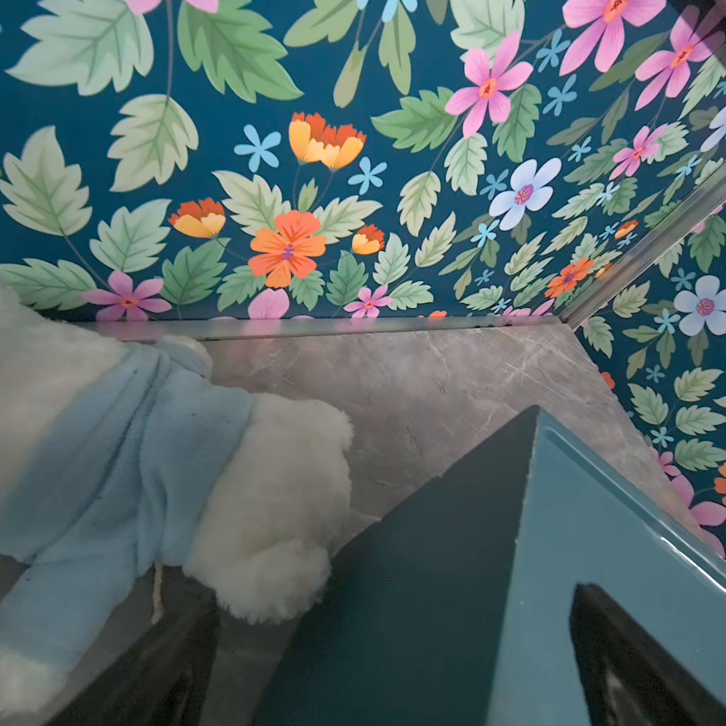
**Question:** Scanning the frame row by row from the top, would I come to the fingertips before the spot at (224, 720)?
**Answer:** Yes.

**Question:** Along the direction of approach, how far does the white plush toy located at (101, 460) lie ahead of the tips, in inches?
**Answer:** Approximately 4.0 inches.

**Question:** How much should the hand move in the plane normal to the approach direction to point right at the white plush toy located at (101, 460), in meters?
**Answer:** The gripper should go 0.151 meters to the left and 0.041 meters down.

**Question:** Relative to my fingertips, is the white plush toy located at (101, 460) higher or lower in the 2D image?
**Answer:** The white plush toy located at (101, 460) is higher in the 2D image.

